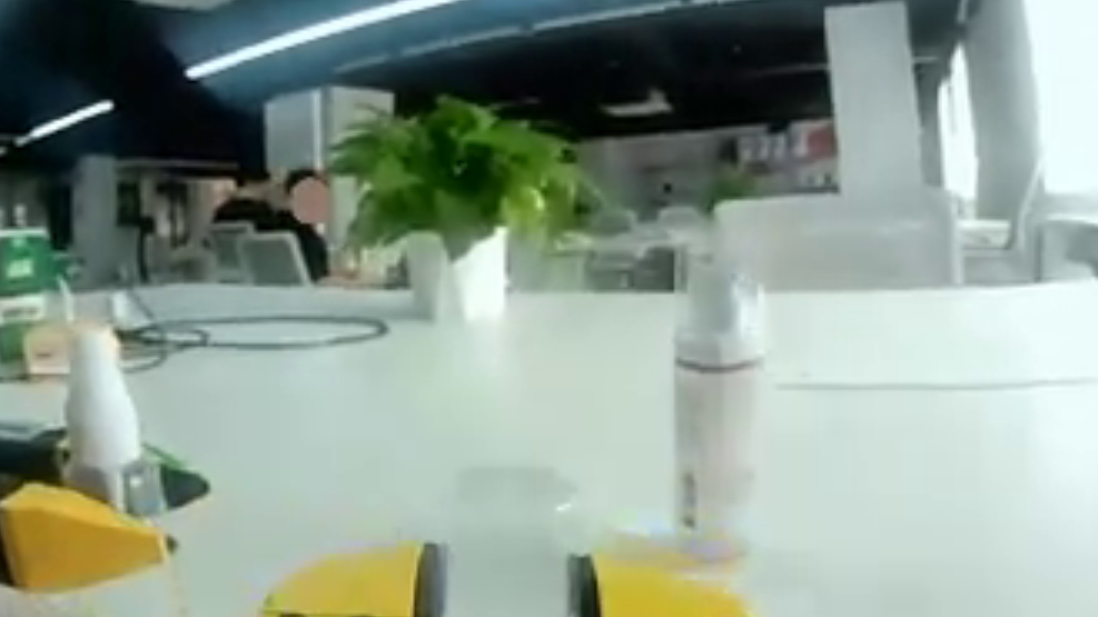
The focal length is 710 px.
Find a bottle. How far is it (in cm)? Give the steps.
Position in the image: (722, 308)
Edge pixels: (675, 406), (759, 406)
Size in pixels = 759 - 675 = 84 px
True size ≈ 3.2 cm
Distance from the camera = focal length * true size / size in pixels = 710 * 3.2 / 84 = 27.0 cm
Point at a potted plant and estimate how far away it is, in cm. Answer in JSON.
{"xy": [455, 175], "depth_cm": 92.0}
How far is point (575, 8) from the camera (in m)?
4.877
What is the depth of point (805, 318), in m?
0.818
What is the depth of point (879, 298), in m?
0.931
